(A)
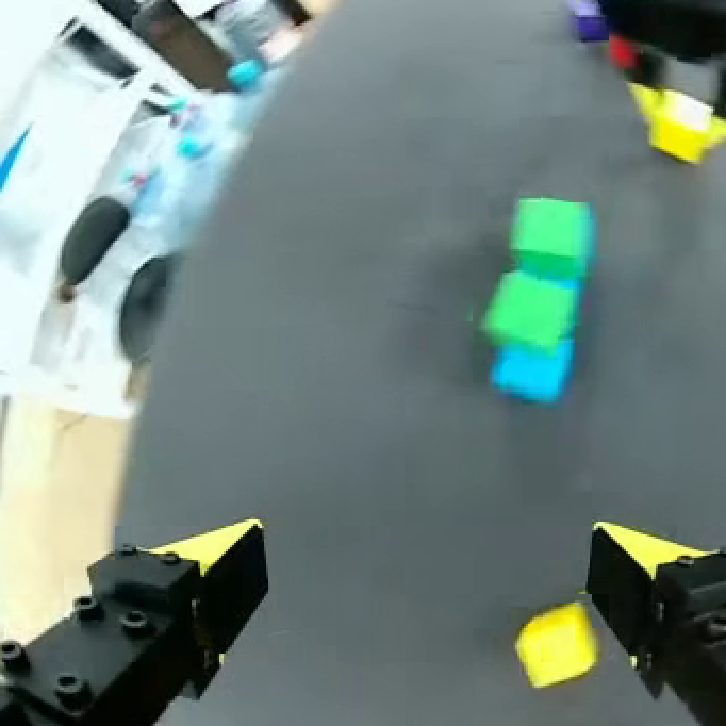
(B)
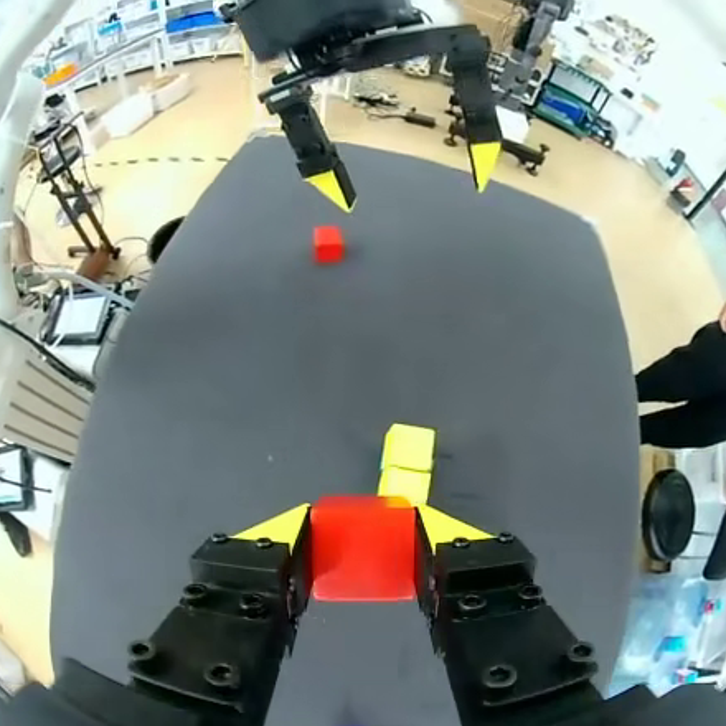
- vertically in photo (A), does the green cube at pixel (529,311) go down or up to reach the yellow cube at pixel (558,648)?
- Down.
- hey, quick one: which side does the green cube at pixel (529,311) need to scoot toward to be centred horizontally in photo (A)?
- Left.
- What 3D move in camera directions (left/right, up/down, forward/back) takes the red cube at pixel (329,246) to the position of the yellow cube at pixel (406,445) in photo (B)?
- 0.07 m to the right; 0.20 m down; 0.14 m back.
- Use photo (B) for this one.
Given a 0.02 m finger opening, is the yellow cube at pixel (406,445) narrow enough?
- No.
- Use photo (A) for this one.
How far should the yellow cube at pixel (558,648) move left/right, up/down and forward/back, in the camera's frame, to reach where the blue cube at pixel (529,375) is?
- 0.01 m to the left; 0.14 m up; 0.04 m forward.
